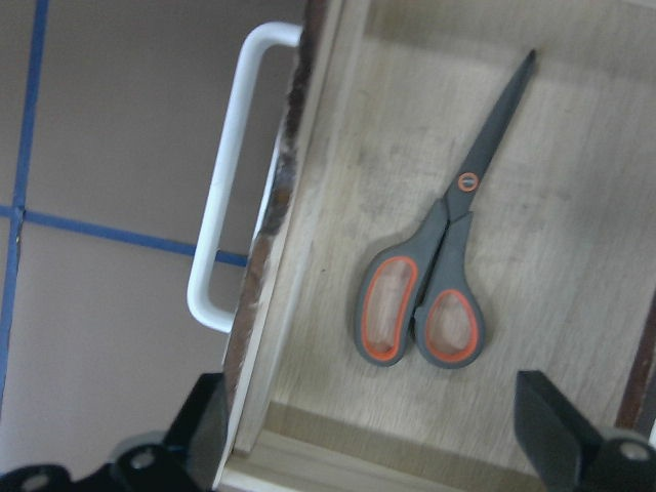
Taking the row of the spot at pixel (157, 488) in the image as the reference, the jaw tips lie above it.
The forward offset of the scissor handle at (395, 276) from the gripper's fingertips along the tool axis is 12.2 centimetres.
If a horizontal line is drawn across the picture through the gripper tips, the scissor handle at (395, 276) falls above it.
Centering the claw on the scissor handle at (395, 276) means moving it 2.5 centimetres right and 2.8 centimetres up.
